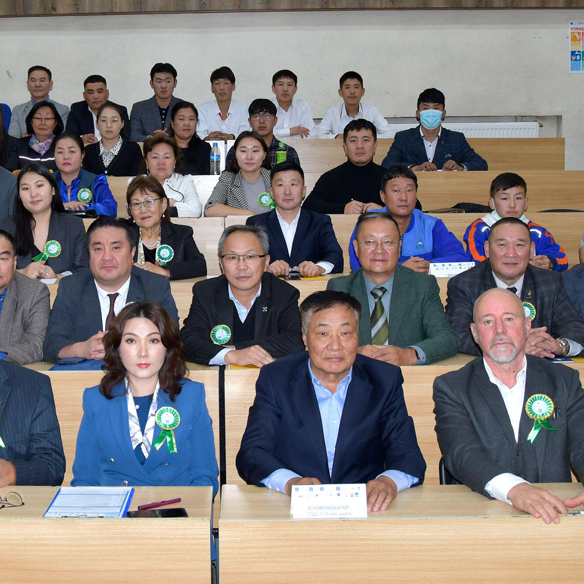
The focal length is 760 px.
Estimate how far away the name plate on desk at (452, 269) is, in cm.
356.4
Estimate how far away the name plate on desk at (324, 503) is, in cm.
166.0
